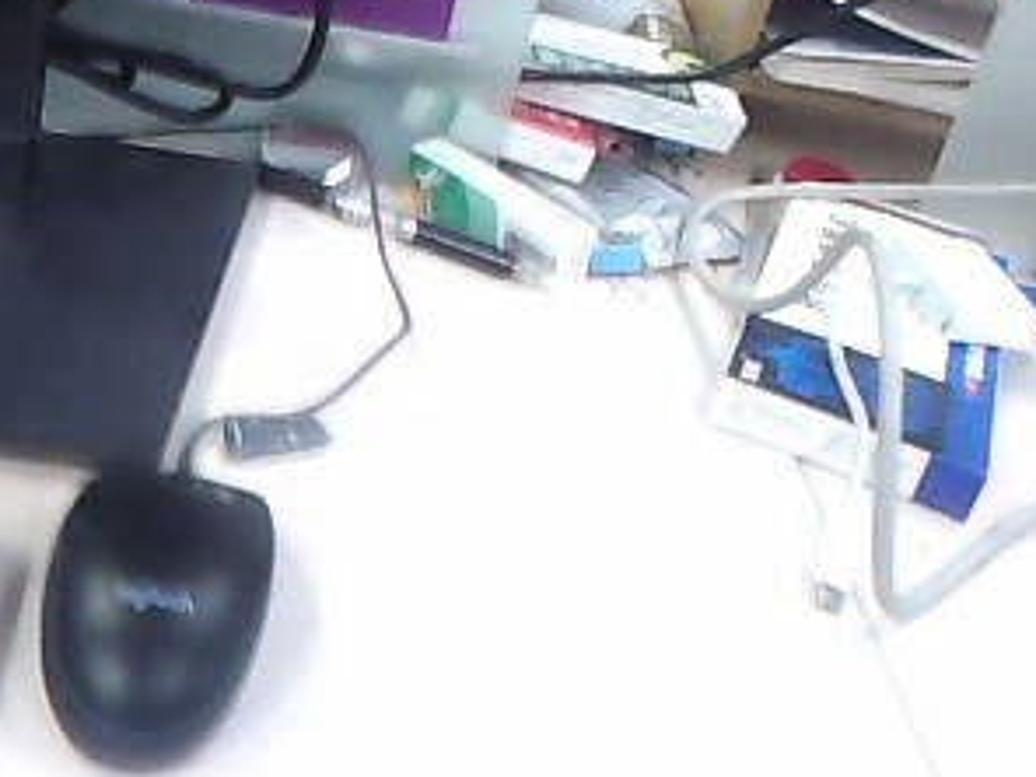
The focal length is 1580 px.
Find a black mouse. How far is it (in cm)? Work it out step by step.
Location: (159, 579)
Edges: (43, 592), (253, 645)
Span in the image = √((253 - 43)² + (645 - 592)²) = 217 px
True span ≈ 5.7 cm
Distance = focal length · true span / span in the image = 1580 · 5.7 / 217 = 41.5 cm
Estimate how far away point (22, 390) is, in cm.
52.5
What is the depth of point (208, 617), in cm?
41.9
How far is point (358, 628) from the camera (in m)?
0.47
